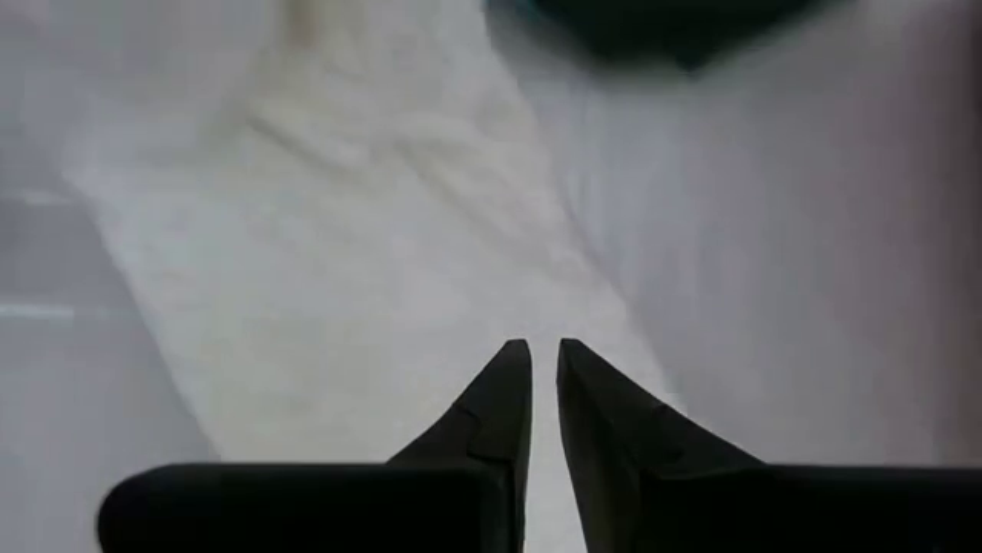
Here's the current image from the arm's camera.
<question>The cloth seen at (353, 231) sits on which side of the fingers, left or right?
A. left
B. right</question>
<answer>A</answer>
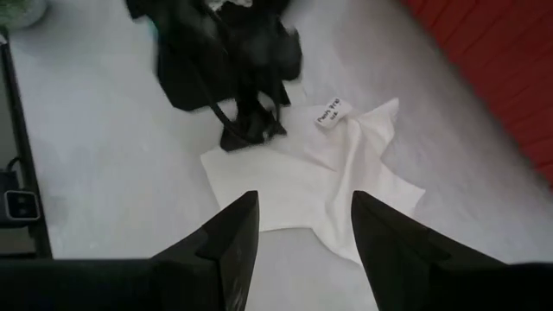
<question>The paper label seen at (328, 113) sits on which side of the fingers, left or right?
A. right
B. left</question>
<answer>A</answer>
